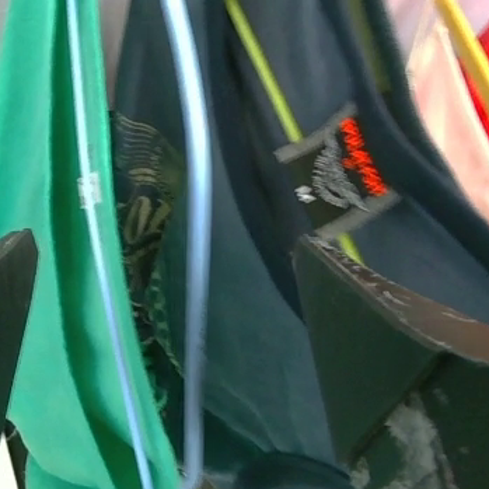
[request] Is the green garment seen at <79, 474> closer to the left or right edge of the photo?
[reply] left
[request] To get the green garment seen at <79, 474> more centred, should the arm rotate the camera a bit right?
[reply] no
